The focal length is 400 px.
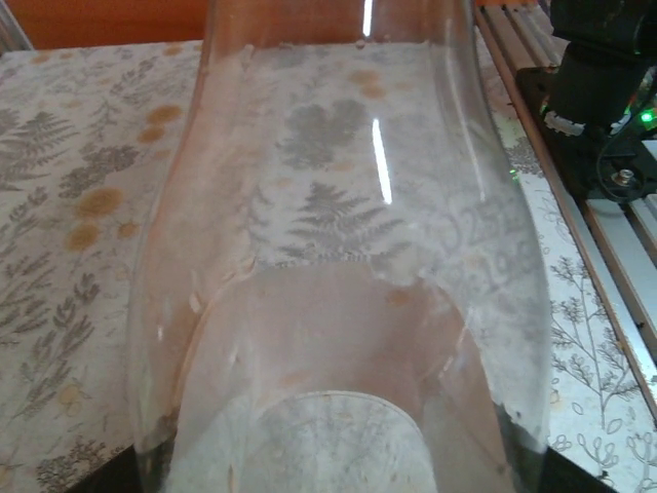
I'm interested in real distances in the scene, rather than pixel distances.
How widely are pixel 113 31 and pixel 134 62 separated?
12.9 cm

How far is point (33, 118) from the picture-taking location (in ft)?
1.535

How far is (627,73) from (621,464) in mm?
267

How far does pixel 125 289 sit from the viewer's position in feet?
0.942

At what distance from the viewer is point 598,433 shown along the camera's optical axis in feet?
0.661

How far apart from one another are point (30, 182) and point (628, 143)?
0.541 m

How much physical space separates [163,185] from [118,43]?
432mm

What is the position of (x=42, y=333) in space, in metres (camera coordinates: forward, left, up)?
(0.267, 0.193, -0.059)

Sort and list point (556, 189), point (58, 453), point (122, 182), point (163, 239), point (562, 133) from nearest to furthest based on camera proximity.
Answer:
point (58, 453) < point (163, 239) < point (556, 189) < point (562, 133) < point (122, 182)

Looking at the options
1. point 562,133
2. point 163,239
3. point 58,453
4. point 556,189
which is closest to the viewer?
point 58,453

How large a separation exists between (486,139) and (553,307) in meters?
0.171

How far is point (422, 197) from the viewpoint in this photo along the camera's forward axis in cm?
30.0

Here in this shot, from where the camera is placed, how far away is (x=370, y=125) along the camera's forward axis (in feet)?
1.164

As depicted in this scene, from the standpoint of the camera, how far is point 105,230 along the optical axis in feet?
1.080

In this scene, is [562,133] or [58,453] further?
[562,133]

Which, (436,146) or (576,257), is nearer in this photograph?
(576,257)

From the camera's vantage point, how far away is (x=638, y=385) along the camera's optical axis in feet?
0.707

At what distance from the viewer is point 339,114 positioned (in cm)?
36.5

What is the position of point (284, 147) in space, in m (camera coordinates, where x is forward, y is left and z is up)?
(0.340, 0.038, 0.083)

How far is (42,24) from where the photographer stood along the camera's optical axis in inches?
24.63

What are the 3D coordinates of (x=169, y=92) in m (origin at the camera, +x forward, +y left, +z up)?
(0.482, 0.193, 0.185)

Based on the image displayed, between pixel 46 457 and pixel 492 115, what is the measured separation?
0.435m

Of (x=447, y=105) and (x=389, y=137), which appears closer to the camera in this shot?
(x=389, y=137)
